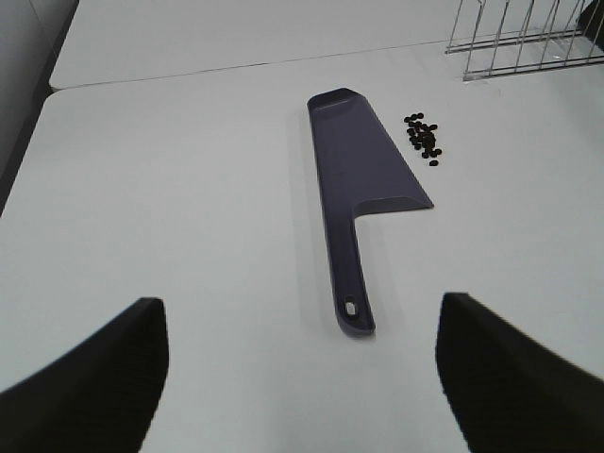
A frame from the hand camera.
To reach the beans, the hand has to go right.
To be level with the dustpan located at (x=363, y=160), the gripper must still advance 38.5 cm.
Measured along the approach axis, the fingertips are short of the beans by 40.3 cm.
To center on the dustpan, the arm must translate right.
